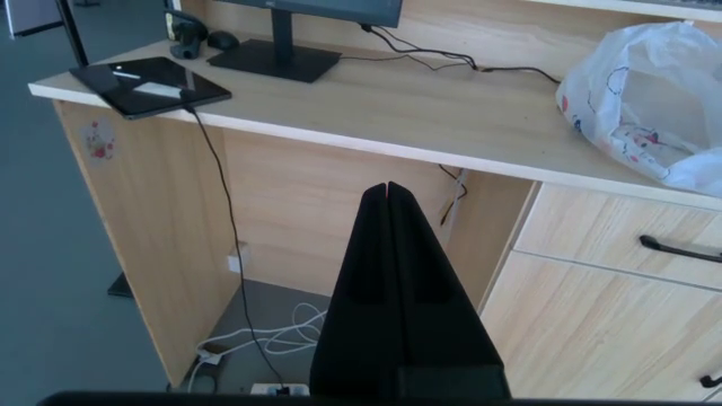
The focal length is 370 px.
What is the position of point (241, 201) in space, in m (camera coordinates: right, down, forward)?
(-0.423, -0.037, 1.280)

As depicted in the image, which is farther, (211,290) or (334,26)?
(211,290)

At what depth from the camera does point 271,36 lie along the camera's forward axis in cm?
93.5

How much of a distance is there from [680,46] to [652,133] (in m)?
0.141

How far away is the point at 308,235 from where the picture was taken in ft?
4.384

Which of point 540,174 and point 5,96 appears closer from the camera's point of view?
point 540,174

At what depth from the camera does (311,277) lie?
4.844 feet

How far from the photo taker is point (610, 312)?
2.121 feet

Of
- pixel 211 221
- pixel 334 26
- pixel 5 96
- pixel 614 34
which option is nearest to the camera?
pixel 614 34

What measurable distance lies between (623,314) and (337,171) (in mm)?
800

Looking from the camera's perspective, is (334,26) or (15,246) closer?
(334,26)

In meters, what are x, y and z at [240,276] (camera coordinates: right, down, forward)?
(-0.493, 0.264, 1.481)

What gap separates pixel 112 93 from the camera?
51.9 centimetres

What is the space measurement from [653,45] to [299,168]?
896 millimetres

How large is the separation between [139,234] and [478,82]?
2.552 feet

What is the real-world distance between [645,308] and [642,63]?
0.425 metres

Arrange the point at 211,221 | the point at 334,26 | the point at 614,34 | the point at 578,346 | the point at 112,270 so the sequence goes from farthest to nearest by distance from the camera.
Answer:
1. the point at 112,270
2. the point at 211,221
3. the point at 334,26
4. the point at 578,346
5. the point at 614,34

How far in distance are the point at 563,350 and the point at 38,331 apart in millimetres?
1685

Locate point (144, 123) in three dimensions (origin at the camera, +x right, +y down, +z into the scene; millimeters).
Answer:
(-425, -174, 708)

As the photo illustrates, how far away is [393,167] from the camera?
3.625 feet

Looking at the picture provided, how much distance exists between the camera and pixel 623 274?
594 millimetres

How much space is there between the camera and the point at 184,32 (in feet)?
2.532

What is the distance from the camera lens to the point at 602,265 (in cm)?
59.3
